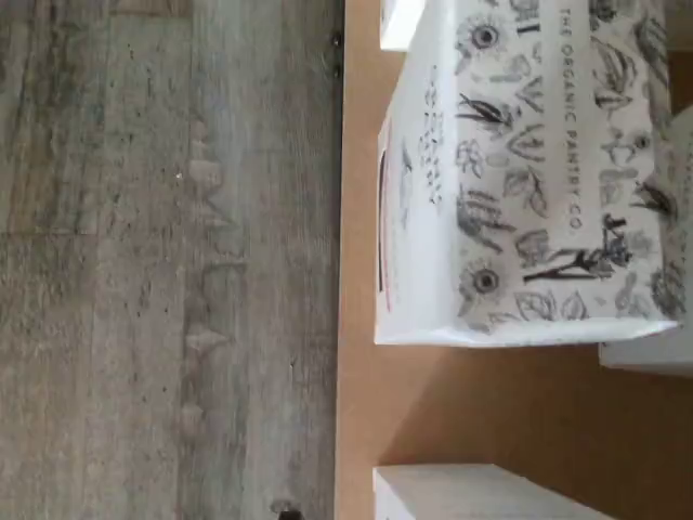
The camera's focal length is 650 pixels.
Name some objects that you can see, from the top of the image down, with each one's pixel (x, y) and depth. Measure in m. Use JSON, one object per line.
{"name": "white patterned box", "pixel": [531, 190], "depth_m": 0.180}
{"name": "white box", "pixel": [670, 352], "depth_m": 0.290}
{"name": "white box", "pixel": [447, 492], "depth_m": 0.262}

